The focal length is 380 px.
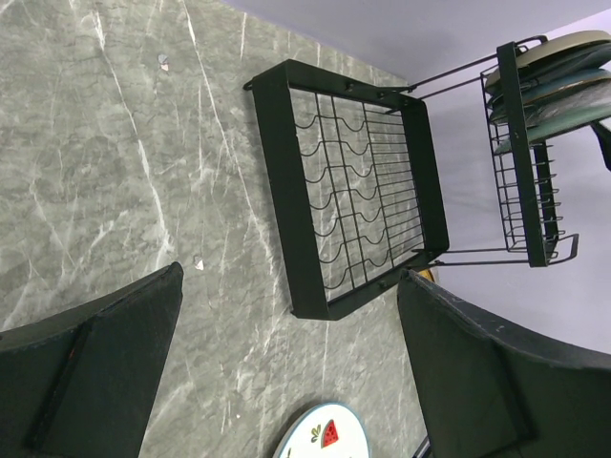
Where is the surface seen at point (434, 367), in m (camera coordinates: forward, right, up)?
(0.107, 0.038, -0.039)

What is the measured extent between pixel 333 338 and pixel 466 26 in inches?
21.20

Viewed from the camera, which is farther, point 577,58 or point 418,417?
point 418,417

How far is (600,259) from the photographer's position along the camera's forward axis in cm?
67.5

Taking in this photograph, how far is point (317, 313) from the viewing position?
0.408 meters

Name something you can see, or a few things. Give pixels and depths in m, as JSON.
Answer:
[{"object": "watermelon plate", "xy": [320, 439], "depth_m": 0.458}]

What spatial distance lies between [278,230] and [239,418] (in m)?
0.210

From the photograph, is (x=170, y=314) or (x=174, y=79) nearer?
(x=170, y=314)

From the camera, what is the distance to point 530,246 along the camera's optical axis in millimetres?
435

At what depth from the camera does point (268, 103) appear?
1.321 feet

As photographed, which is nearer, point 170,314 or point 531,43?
point 170,314

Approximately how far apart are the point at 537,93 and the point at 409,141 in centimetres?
29.3

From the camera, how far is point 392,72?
74.6 centimetres

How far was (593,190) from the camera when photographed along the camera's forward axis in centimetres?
66.8

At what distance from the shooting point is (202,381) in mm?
354

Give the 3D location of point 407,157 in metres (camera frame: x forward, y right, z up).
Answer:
(0.720, 0.199, 0.142)

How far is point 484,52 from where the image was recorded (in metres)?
0.718

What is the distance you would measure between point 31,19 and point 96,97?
6.5 centimetres
